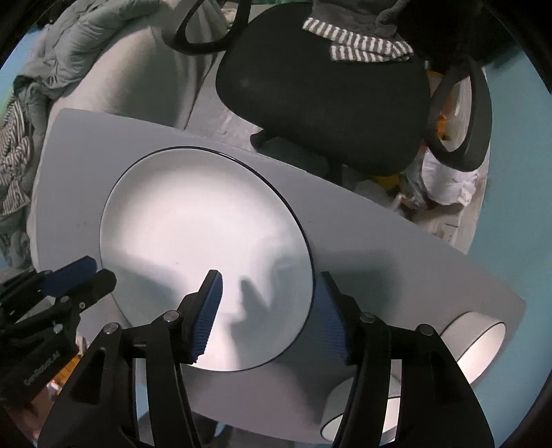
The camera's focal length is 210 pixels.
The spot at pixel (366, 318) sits 74 mm from the camera.
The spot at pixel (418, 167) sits 503 mm from the camera.
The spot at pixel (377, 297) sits 170 mm from the camera.
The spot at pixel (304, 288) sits 128 mm from the camera.
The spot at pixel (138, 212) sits 147 mm from the camera.
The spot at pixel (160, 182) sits 137 mm from the camera.
